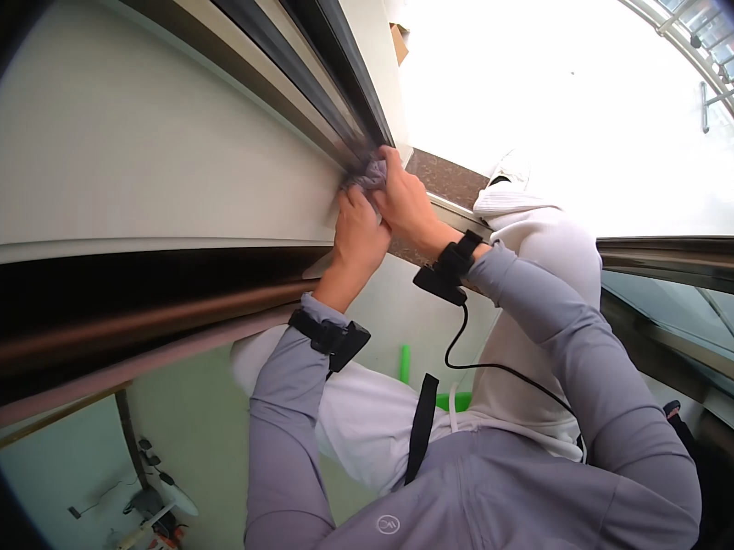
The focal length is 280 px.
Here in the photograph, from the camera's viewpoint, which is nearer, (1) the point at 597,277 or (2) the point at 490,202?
(1) the point at 597,277

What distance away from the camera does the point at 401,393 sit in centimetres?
43.4

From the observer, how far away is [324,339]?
0.315 meters

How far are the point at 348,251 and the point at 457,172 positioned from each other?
19.82 inches

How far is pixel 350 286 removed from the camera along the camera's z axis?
326 mm

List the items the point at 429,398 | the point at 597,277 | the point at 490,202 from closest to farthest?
the point at 597,277, the point at 429,398, the point at 490,202

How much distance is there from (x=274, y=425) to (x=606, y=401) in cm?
32.1

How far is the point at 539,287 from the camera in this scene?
24.8 cm

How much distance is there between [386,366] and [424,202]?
0.564 metres

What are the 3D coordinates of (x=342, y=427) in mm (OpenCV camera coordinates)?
(-36, 210, 346)

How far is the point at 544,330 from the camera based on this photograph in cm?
24.6

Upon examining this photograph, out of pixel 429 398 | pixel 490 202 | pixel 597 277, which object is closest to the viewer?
pixel 597 277

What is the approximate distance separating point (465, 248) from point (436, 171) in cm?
48.3

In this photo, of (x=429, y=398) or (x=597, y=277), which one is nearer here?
(x=597, y=277)

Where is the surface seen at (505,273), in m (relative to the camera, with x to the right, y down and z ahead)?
(0.143, -0.001, 0.267)

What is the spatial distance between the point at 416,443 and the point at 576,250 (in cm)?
34.8

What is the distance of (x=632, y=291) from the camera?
55.7 centimetres

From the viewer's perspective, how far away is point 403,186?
318mm

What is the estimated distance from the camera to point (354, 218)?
335mm

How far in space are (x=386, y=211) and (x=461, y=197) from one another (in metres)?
0.439

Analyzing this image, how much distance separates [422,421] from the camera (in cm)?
39.3

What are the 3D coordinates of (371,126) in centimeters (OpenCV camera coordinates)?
(0.3, -16.6, 28.4)
